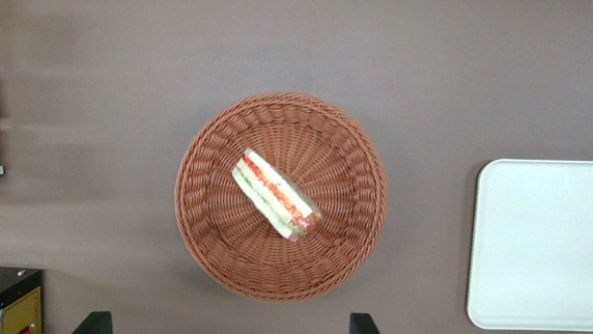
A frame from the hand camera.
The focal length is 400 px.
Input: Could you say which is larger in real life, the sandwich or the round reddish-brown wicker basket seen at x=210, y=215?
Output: The round reddish-brown wicker basket
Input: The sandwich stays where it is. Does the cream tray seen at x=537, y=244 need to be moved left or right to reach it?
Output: Left
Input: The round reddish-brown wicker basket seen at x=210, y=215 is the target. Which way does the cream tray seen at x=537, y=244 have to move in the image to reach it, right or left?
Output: Left
